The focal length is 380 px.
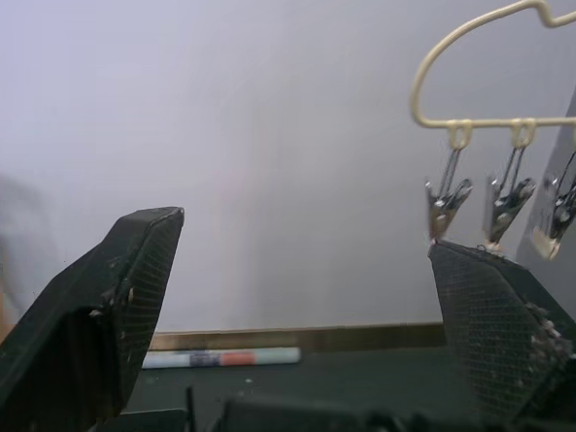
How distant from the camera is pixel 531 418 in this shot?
0.065 metres

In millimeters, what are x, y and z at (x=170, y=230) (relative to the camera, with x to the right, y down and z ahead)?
(-28, 3, 90)

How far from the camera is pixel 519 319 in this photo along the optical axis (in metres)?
0.070

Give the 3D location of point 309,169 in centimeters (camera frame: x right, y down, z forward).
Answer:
(4.2, -9.9, 81.8)

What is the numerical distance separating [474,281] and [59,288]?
83mm

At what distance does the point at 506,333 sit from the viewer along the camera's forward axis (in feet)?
0.242

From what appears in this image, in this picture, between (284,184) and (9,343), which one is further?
(284,184)

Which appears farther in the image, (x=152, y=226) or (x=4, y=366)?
(x=152, y=226)

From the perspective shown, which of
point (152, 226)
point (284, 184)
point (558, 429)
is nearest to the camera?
point (558, 429)

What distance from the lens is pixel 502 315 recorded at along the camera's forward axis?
0.075 meters

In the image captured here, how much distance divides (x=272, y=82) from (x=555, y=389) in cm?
73.7

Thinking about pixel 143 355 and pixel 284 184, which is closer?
pixel 143 355

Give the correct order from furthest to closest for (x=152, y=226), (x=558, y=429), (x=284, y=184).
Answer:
(x=284, y=184) > (x=152, y=226) > (x=558, y=429)

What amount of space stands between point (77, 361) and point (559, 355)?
79mm

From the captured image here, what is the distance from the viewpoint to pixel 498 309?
0.249 feet

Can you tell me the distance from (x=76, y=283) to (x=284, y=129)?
73.7 cm

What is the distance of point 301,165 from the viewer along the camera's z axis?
813 mm

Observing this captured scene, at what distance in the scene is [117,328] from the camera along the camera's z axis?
6.3cm

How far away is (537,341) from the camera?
0.067m

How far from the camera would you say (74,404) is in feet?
0.208

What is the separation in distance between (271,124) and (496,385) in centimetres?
73.3

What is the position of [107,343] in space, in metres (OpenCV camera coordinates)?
(-0.030, 0.021, 0.064)
